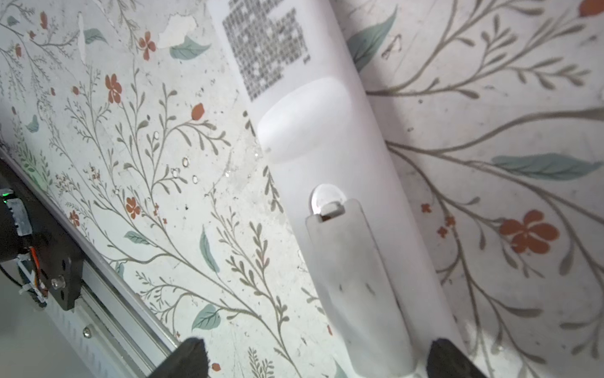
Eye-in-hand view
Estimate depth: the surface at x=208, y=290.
184 millimeters.
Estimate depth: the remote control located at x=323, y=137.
105 millimeters.
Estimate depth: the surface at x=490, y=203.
97 millimeters.
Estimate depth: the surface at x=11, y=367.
461 millimeters.
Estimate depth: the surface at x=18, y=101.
282 millimeters.
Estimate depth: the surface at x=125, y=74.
193 millimeters.
